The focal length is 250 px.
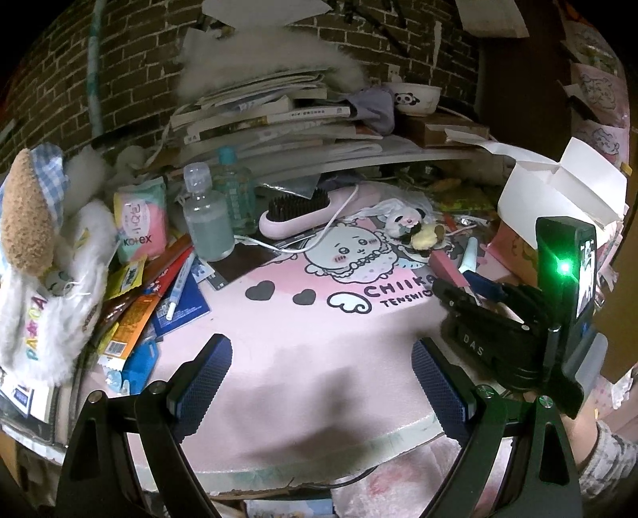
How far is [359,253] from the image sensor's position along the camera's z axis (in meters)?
0.278

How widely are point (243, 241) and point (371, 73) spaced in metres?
0.602

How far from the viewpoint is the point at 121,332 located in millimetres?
160

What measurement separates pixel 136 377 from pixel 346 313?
0.631 feet

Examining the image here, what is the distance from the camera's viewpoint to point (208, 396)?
0.085 metres

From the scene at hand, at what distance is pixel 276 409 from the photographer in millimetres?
147

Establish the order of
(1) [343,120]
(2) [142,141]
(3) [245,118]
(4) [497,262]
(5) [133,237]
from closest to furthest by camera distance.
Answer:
(5) [133,237] < (4) [497,262] < (3) [245,118] < (1) [343,120] < (2) [142,141]

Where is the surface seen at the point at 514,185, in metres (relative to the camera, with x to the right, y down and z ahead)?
(0.227, -0.100, 0.203)

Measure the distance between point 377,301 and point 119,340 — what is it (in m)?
0.238

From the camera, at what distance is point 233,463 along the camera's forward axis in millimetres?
114

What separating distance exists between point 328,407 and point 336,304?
0.313ft

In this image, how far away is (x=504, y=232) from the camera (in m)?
0.260

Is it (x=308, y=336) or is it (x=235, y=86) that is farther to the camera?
(x=235, y=86)

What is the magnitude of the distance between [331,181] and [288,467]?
0.338 m

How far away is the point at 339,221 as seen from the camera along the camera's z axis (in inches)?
12.97

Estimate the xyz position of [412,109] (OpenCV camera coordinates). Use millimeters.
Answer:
(164, -284, 339)

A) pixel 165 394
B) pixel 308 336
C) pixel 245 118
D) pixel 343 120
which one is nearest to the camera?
pixel 165 394

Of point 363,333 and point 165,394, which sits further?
point 363,333

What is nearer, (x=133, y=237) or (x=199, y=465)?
(x=199, y=465)

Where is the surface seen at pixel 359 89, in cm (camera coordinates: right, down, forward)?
(7.2, -31.8, 33.8)

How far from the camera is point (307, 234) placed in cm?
30.1

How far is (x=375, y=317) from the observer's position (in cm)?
20.9

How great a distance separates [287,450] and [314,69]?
0.438 metres
